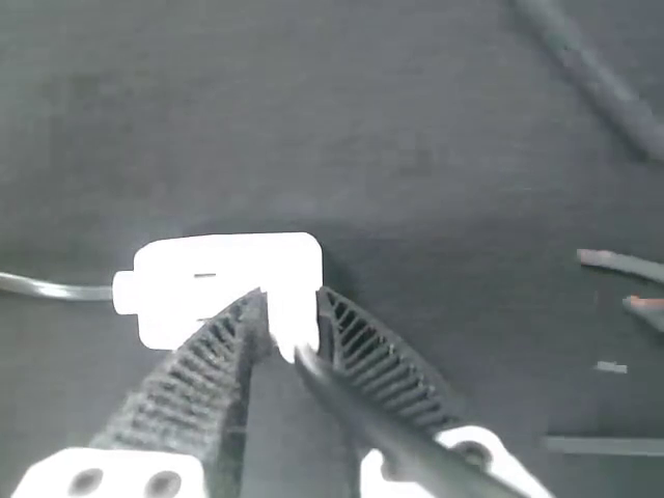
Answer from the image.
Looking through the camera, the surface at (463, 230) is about 13.6 cm away.
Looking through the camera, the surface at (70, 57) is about 13.6 cm away.
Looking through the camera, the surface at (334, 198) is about 13.6 cm away.
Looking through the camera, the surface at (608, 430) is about 14.1 cm away.
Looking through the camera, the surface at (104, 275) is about 14.1 cm away.
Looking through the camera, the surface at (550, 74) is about 13.2 cm away.
